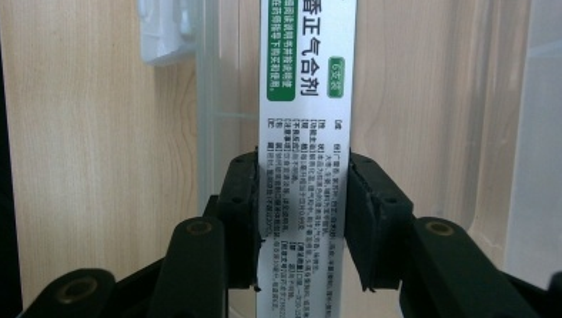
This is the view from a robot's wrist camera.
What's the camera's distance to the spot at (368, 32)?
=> Approx. 8.5 inches.
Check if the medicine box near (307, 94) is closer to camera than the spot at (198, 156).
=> Yep.
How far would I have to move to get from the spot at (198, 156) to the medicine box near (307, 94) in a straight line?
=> Approx. 5.6 inches.
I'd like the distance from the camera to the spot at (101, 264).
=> Approx. 8.7 inches.
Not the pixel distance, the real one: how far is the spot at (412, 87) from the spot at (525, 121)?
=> Approx. 3.5 inches.
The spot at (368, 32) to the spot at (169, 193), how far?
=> Approx. 7.1 inches.
